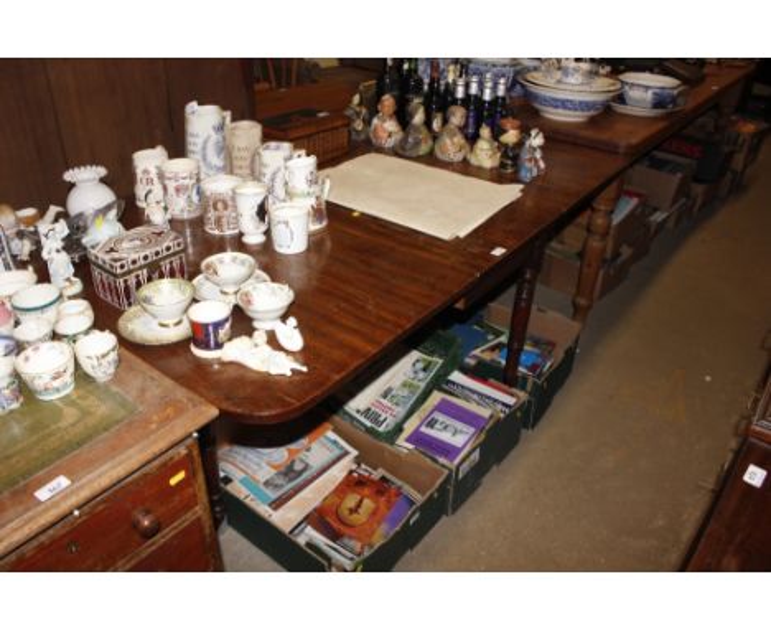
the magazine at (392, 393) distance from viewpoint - 2.26 metres.
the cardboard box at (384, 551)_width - 0.34 metres.
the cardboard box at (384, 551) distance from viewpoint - 1.94 metres.
